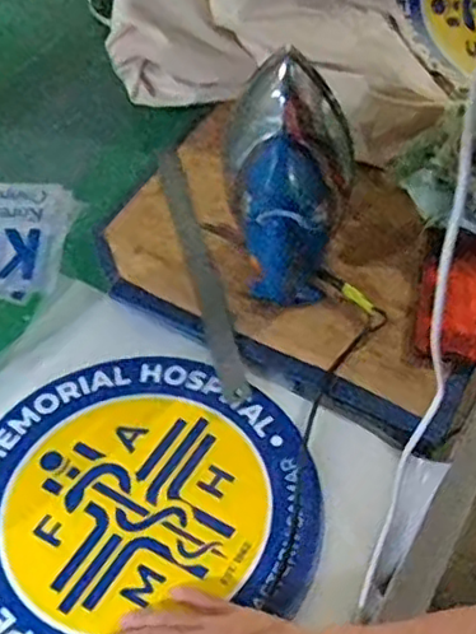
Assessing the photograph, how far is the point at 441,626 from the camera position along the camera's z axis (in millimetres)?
454

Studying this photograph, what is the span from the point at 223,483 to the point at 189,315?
0.173m

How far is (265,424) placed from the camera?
2.179ft

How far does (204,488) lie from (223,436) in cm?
5.1

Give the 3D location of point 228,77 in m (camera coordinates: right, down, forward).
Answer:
(-0.005, -0.265, 0.909)

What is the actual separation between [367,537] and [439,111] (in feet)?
1.421

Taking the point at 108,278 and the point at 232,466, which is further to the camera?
the point at 108,278

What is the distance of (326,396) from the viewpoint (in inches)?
26.78

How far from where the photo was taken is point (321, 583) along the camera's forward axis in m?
0.581

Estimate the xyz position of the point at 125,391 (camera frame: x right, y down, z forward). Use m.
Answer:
(-0.098, 0.069, 0.694)

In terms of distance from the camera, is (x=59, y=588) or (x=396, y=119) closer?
(x=59, y=588)

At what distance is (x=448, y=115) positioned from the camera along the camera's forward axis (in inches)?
29.90

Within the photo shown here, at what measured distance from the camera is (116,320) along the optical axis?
0.740m

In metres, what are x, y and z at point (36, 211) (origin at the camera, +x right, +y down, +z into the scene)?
(-0.198, -0.100, 0.831)

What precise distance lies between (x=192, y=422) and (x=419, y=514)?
0.704 ft

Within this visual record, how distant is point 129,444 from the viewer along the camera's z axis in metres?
0.660

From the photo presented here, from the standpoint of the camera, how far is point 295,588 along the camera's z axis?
22.79 inches

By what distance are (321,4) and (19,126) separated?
358 millimetres

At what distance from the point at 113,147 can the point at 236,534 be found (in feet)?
1.527

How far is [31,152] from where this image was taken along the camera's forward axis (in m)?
0.890
